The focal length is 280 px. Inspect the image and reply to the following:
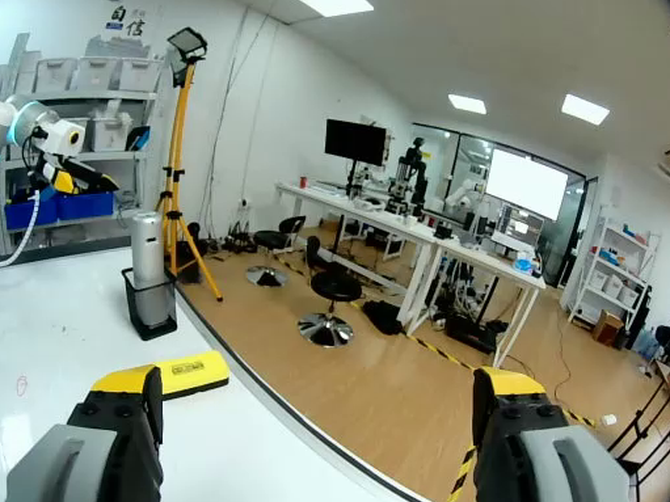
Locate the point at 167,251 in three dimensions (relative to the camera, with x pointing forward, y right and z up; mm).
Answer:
(1897, -1320, 2)

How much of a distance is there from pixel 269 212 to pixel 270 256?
0.747 metres

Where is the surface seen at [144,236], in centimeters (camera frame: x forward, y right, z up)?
(33.9, -28.0, 2.2)

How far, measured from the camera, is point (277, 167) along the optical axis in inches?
123.90

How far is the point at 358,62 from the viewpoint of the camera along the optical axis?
339.5cm

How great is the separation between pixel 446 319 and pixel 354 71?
364.1cm

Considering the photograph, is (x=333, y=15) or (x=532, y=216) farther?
(x=333, y=15)

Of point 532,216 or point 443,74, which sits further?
point 443,74

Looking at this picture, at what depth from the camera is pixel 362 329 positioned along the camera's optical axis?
1914mm

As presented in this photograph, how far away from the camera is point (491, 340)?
1.950 meters

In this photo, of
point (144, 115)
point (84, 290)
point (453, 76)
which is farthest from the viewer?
point (453, 76)

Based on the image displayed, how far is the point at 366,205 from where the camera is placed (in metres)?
2.090

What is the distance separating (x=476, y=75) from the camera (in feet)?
8.763

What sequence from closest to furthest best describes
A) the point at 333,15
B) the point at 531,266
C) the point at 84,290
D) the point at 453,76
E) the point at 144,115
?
1. the point at 84,290
2. the point at 531,266
3. the point at 144,115
4. the point at 333,15
5. the point at 453,76

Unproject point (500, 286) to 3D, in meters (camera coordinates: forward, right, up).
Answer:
(3.601, 2.488, -0.522)

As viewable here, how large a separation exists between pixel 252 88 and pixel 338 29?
1.247 m

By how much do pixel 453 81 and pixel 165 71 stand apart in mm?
3583

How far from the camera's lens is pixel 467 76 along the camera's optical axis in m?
2.812

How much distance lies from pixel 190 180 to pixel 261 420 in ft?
8.406

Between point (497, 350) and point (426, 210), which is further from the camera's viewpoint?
point (426, 210)

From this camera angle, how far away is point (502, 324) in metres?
2.355

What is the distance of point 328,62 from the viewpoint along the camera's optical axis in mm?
3116

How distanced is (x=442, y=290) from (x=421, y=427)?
1.656 m
